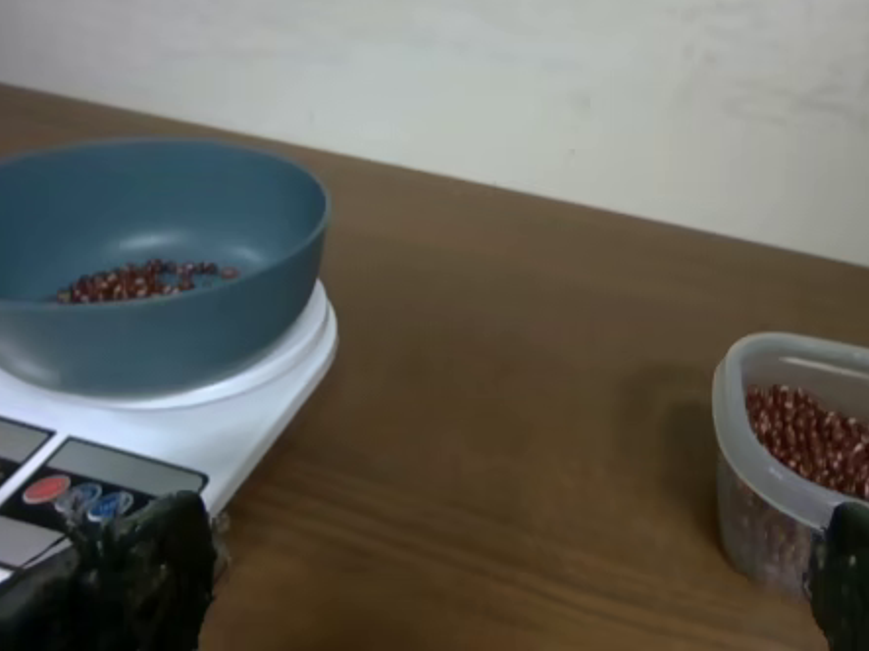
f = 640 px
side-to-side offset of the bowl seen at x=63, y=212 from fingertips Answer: Estimate: 241 mm to the left.
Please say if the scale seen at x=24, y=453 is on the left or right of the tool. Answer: Easy: left.
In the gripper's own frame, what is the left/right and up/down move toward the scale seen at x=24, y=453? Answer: Move 209 mm to the left and 98 mm down.
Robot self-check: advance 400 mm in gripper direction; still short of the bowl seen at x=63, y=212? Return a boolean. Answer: false
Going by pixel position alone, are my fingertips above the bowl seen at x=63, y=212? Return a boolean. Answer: False.
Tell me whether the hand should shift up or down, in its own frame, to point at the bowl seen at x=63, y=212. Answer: In the tool frame, pointing straight at the bowl seen at x=63, y=212 requires the gripper to move down.
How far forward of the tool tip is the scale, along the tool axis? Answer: It's 139 mm.
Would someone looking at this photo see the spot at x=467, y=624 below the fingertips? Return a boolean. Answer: True.
